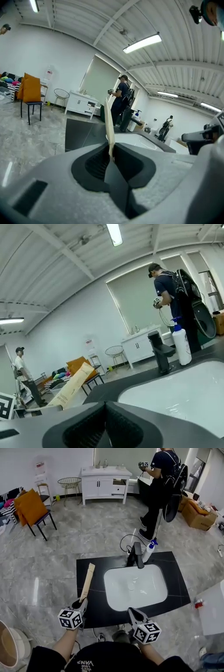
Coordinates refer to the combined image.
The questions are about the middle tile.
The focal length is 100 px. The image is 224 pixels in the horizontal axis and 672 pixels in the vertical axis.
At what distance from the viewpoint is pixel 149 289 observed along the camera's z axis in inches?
108.43

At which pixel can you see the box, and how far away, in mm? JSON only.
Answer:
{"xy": [71, 383], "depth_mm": 291}

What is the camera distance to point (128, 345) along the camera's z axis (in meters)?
2.398

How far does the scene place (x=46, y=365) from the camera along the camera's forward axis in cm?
349.8

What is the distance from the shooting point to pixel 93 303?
3.046 m

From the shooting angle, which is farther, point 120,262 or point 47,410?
point 120,262

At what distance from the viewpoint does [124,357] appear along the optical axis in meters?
2.925

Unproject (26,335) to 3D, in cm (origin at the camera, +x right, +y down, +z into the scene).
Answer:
(-387.6, -16.0, 364.5)

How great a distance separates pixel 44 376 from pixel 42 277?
375.1 cm

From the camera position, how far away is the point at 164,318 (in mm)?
2658

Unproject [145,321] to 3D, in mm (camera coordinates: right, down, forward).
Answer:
(959, -433, 2796)

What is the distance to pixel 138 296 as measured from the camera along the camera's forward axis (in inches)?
111.13

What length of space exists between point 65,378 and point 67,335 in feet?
4.730

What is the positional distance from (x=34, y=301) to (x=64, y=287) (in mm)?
993

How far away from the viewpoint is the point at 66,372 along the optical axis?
295.4 centimetres

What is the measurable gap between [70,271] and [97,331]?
183.7 centimetres

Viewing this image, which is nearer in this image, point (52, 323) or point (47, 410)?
point (47, 410)

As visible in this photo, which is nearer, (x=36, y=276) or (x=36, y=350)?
(x=36, y=276)
